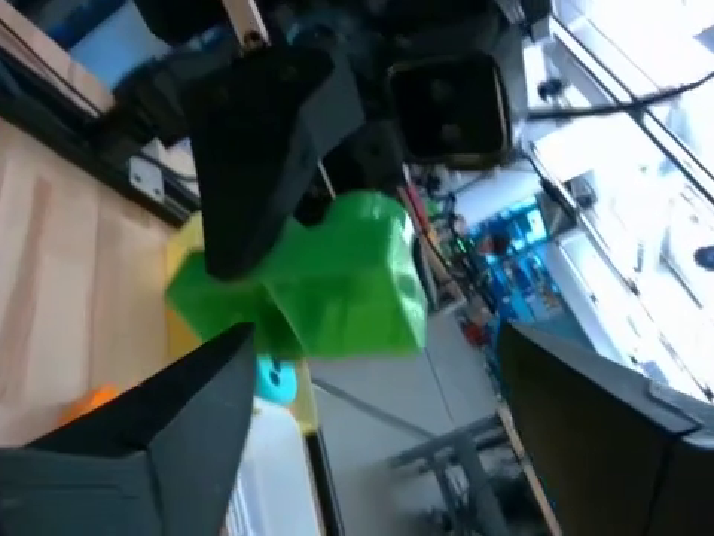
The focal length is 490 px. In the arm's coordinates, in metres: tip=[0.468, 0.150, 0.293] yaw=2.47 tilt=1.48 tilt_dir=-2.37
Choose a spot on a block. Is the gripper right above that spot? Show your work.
Block: at (338, 291)
Spot straight below the gripper: left of the picture
Gap right in the picture ≈ -0.013 m, after correcting for the viewing angle (in raw pixels, the point is right of the landing spot)
Gap up in the picture ≈ 0.010 m
Picture right, in the arm's axes = (cos(yaw), sin(yaw)) = (cos(2.47), sin(2.47)) = (-0.783, 0.622)
Picture up, in the arm's axes = (-sin(yaw), cos(yaw)) = (-0.622, -0.783)
Move = gap right * picture right + gap up * picture up = -0.013 * (-0.783, 0.622) + 0.010 * (-0.622, -0.783) = (0.004, -0.016) m
Goal = tip + move = (0.468, 0.150) + (0.004, -0.016) = (0.472, 0.134) m
Distance to move = sqrt(0.004^2 + (-0.016)^2) = 0.016 m
Lined up (within 0.02 m)? 0.016 < 0.02, so yes
